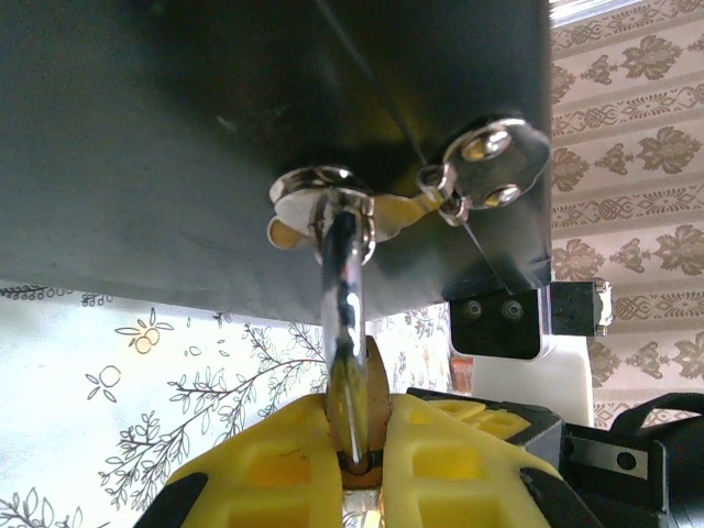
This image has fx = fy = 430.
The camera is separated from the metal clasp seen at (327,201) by 6.5 cm.
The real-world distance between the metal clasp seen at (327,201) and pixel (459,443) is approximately 4.6 cm.
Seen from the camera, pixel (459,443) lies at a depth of 7.2 cm.
